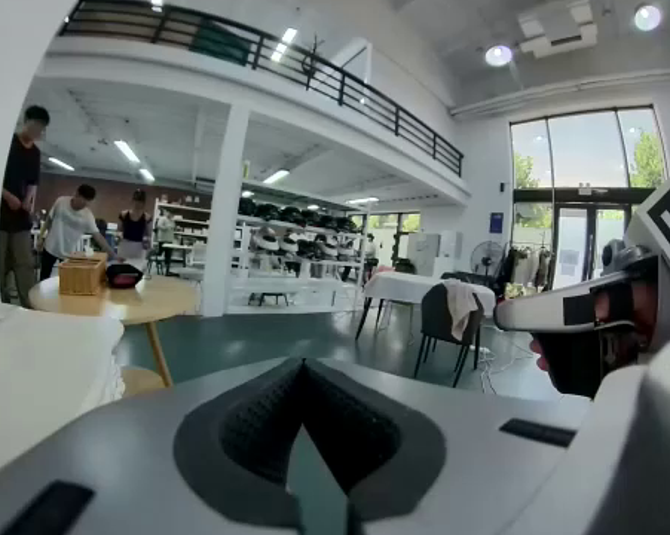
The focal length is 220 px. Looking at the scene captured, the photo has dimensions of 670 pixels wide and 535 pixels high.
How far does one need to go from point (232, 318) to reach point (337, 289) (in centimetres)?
196.1

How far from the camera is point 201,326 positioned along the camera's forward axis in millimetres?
1941

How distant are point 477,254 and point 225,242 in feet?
16.077

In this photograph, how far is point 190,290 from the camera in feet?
2.387

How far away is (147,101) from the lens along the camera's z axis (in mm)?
1592

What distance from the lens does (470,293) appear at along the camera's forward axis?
1.432m

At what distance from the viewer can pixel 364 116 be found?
10.079 ft

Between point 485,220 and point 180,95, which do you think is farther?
point 485,220

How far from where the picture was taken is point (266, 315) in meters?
2.686

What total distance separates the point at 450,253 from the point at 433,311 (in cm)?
418.7

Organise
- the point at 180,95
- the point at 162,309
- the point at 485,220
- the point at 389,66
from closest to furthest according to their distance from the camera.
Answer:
the point at 162,309, the point at 180,95, the point at 389,66, the point at 485,220

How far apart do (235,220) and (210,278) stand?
0.675m

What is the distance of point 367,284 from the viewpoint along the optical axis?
2.326 m

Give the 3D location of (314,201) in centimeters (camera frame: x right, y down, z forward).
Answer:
(-28.2, -93.8, 306.3)

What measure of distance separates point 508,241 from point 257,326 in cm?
529.8

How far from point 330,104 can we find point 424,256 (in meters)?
4.185

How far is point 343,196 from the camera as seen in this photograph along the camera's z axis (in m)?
5.061

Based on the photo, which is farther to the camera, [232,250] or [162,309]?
[232,250]

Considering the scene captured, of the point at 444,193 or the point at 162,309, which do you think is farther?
the point at 444,193

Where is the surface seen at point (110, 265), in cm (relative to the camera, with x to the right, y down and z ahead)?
(-85.5, 1.0, 60.8)

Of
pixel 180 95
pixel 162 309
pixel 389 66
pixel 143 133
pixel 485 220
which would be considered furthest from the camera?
pixel 485 220

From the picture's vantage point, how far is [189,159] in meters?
3.572

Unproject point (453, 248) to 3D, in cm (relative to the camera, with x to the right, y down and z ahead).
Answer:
(285.0, -40.7, 515.2)
